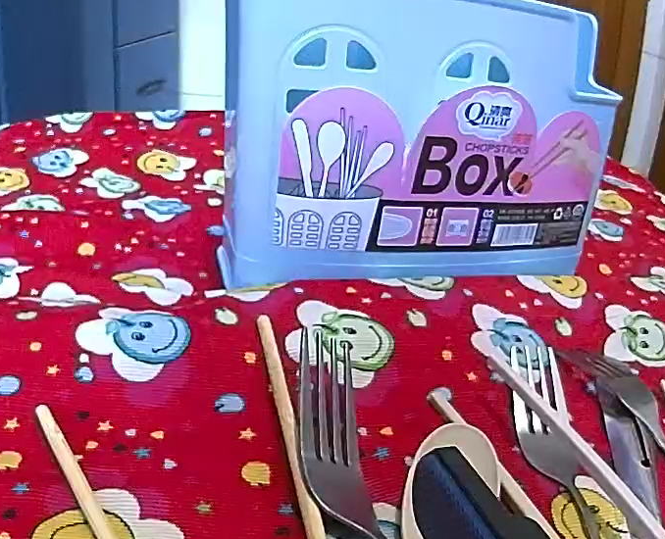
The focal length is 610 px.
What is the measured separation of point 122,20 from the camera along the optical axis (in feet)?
3.477

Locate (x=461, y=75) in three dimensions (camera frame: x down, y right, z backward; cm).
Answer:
(-7.6, 5.4, -23.1)

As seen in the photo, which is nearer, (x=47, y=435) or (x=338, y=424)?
(x=47, y=435)

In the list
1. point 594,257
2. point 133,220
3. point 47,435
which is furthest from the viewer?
point 594,257

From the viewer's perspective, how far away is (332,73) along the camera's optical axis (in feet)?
0.724

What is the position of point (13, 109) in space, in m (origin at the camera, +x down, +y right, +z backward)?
(-0.234, -0.441, -0.751)

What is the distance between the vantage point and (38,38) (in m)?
0.779

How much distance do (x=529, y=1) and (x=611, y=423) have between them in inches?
6.43

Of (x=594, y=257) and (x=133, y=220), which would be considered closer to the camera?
(x=133, y=220)

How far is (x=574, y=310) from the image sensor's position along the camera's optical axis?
0.870ft

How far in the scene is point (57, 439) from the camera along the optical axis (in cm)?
15.9

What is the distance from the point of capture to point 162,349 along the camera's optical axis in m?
0.199

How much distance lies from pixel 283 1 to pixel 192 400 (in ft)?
0.473

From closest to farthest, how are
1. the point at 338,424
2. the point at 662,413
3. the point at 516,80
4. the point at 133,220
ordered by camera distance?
1. the point at 338,424
2. the point at 662,413
3. the point at 516,80
4. the point at 133,220

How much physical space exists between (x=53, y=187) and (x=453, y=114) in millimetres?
247

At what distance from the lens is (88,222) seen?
11.65 inches

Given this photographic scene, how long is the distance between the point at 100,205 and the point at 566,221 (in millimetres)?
257

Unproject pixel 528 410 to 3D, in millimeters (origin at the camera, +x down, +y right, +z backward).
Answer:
(48, 72, -206)

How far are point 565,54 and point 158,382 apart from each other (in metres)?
0.212

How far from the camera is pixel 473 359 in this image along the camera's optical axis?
0.225 meters

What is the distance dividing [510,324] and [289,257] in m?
0.098

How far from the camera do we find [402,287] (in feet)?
0.818

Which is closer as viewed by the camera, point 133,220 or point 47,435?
point 47,435
